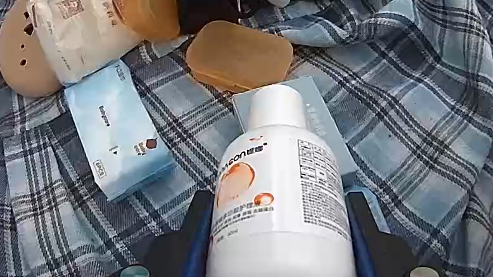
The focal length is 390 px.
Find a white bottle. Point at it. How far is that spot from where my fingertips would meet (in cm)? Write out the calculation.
Where the fingertips would meet: at (278, 202), depth ≈ 13.1 cm
White bottle: at (281, 275), depth ≈ 7.7 cm
Ahead = object depth − fingertip depth = 7.7 − 13.1 = -5.4 cm
Right of the fingertips ≈ 0.1 cm
Down from the fingertips ≈ 0.2 cm
Distance = √(ahead² + right² + down²) = √((-5.4)² + 0.1² + 0.2²) = 5.4 cm
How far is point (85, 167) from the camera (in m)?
0.20
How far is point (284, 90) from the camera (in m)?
0.15
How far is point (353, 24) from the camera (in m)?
0.25
